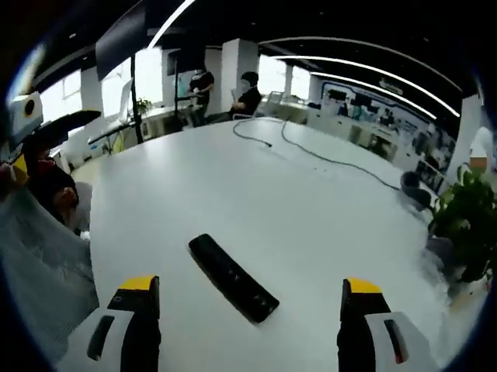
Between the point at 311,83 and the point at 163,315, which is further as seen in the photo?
the point at 311,83

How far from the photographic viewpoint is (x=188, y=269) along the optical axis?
0.673 ft

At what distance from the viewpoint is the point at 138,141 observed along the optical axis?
81.5 cm

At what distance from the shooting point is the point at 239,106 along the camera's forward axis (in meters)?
1.94

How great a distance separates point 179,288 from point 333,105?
3076mm

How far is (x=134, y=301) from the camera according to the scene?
58 mm

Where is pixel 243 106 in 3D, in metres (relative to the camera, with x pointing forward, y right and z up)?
(1.931, -0.057, 1.228)

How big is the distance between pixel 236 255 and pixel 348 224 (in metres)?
0.23

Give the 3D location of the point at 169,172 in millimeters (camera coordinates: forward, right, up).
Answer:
(412, -217, 71)

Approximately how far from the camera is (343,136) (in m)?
2.10

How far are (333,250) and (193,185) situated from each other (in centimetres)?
32.2

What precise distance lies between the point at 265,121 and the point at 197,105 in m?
1.43

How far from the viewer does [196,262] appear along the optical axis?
215 millimetres

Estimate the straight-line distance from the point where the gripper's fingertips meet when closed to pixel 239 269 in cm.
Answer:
8.2

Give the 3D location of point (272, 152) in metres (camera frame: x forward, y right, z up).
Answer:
(0.548, 0.082, 0.161)

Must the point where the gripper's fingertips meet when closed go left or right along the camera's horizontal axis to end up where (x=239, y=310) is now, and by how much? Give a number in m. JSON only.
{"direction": "left", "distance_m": 0.023}

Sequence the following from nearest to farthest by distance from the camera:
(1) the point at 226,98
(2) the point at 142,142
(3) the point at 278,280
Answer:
(3) the point at 278,280, (2) the point at 142,142, (1) the point at 226,98

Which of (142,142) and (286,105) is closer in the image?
(142,142)

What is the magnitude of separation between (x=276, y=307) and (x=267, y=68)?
521.6 centimetres

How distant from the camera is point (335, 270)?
207 millimetres

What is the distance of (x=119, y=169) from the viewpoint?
0.43 metres

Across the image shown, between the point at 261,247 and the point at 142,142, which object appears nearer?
the point at 261,247

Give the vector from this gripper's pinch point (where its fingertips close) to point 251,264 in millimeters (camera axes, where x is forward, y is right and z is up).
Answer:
(91, -8, -38)

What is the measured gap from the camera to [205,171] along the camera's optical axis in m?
0.42

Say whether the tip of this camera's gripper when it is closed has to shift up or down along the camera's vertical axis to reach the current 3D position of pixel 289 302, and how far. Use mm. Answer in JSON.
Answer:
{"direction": "down", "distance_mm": 76}

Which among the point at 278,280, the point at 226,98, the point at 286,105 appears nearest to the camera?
the point at 278,280

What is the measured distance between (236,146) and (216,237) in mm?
414
